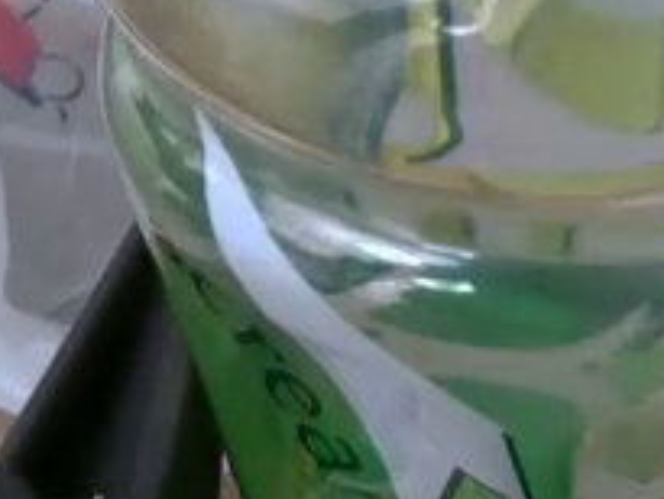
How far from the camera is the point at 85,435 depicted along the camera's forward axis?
0.318 ft

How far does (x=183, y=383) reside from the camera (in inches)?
3.88

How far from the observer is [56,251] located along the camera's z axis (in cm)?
36.8

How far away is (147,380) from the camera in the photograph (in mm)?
100
